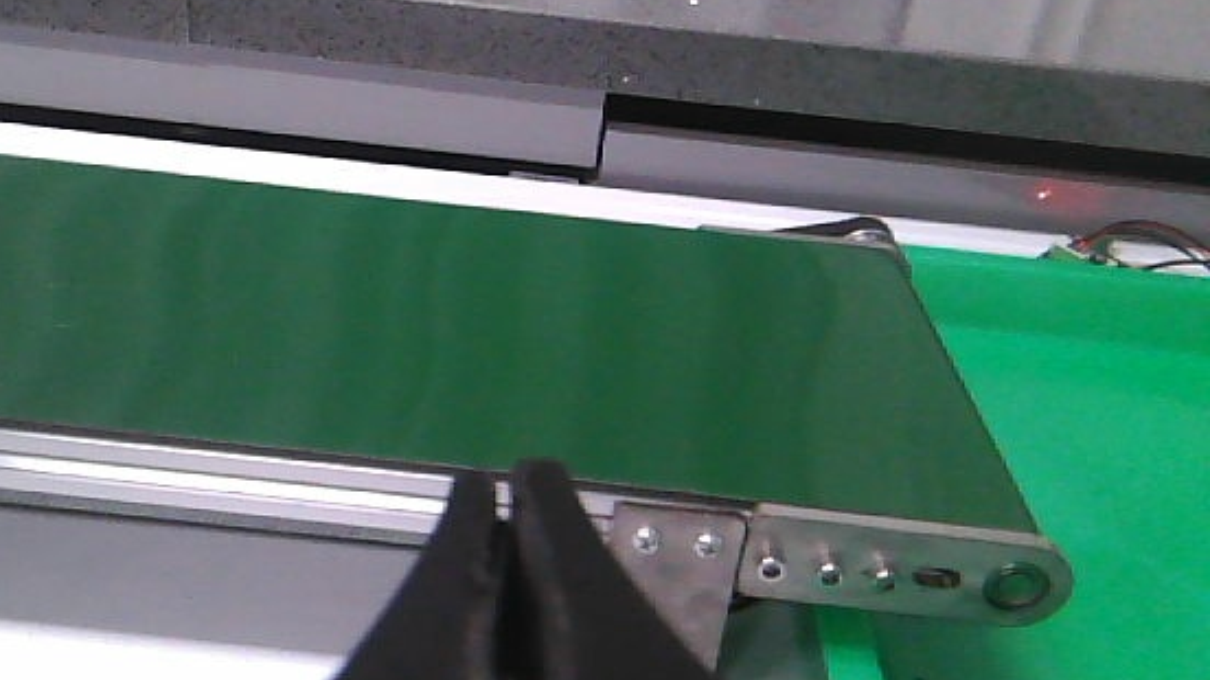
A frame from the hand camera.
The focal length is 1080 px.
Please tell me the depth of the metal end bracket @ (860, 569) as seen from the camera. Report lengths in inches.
It's about 10.7 inches away.
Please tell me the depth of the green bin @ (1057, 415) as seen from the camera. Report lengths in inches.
It's about 17.3 inches away.
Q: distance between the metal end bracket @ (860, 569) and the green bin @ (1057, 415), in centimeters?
About 21.5 centimeters apart.
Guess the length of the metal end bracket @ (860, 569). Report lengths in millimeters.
It's 82 millimeters long.
